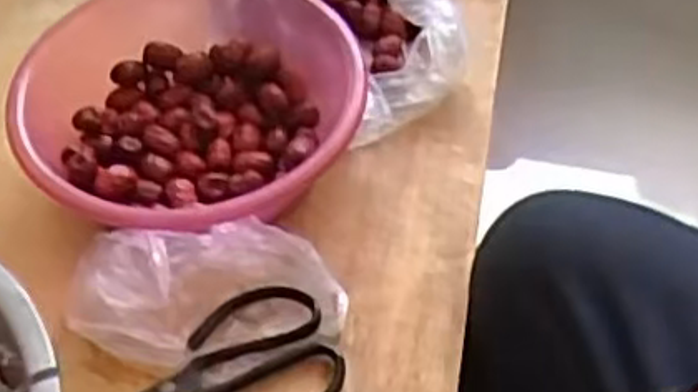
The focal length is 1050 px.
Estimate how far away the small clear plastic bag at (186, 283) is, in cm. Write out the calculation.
Edges: (66, 318), (347, 293)
Physical size ≈ 16.9 cm
Size in the image = √((347 - 66)² + (318 - 293)²) = 282 px
Depth = focal length × physical size / size in the image = 1050 × 16.9 / 282 = 62.9 cm
